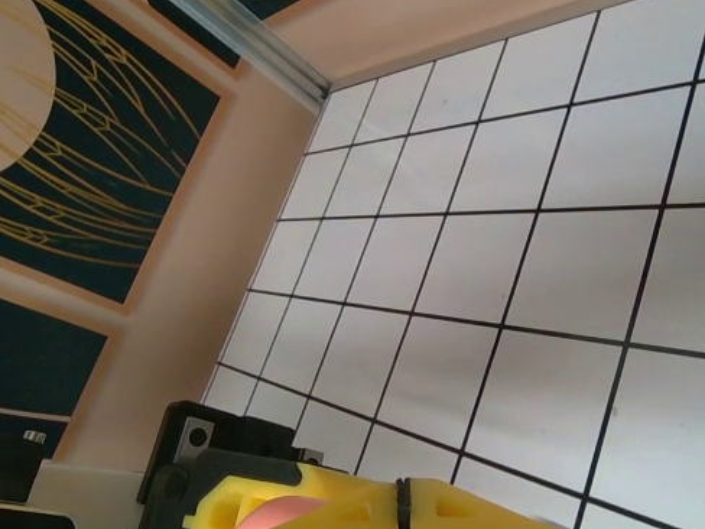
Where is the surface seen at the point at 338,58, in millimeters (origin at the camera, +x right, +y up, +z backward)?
(-18, 283, -810)

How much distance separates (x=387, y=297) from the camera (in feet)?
1.782

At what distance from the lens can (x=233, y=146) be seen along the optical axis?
81.9 cm

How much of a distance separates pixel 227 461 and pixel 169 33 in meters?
0.731

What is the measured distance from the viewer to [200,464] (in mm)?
157

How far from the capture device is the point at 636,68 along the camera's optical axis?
44.4 cm

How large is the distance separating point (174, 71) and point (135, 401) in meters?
0.427

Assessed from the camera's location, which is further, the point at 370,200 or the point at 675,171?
the point at 370,200

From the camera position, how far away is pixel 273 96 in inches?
33.70

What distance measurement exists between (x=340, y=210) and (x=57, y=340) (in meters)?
0.368

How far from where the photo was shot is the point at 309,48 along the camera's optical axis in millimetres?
816

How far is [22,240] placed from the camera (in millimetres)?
668

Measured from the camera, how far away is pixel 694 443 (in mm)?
299

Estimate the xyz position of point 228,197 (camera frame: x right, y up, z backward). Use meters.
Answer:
(-0.170, 0.092, -0.815)

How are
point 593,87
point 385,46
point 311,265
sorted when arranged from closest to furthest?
point 593,87 → point 311,265 → point 385,46

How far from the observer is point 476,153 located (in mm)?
539

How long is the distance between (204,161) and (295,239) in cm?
18.4

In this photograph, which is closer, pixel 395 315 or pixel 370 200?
pixel 395 315

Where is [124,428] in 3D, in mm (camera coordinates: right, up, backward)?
(-290, -210, -734)

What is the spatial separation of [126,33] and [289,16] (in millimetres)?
201

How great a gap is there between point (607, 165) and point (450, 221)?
0.489ft

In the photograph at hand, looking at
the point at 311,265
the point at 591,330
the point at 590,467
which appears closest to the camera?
the point at 590,467

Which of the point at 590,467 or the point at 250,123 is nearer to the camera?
the point at 590,467
